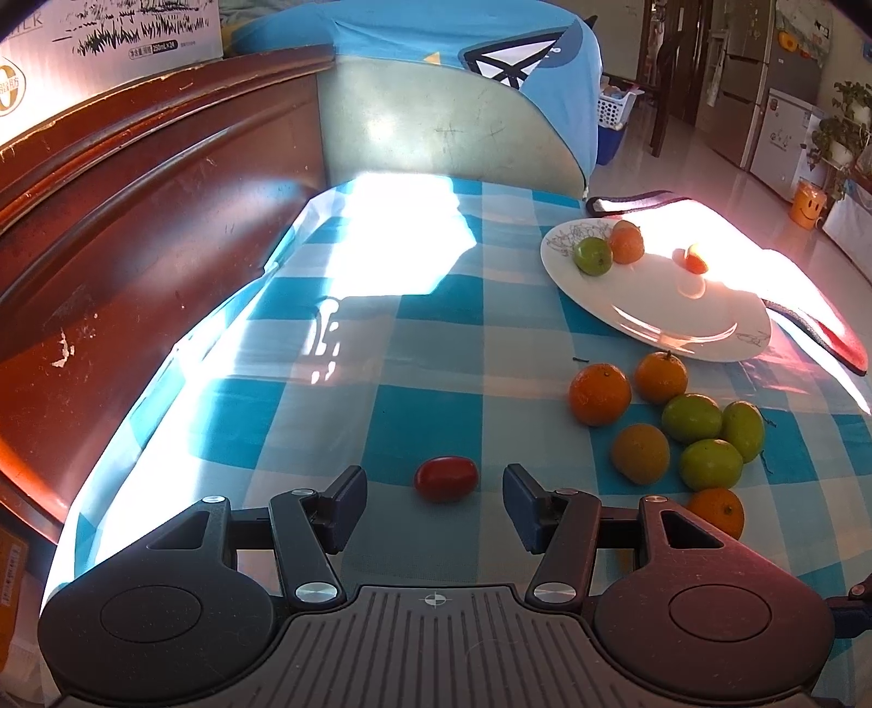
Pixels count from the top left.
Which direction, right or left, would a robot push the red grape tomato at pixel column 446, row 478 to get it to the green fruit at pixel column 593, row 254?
right

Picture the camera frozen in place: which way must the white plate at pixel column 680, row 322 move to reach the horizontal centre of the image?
left

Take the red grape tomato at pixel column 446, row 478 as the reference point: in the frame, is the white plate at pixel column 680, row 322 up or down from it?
up

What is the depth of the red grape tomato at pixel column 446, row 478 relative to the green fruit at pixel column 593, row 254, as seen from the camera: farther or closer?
closer

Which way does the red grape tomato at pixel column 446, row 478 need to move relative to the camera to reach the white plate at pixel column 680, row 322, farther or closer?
farther

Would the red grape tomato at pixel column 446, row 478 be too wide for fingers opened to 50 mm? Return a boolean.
false

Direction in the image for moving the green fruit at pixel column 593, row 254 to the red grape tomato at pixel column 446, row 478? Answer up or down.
down

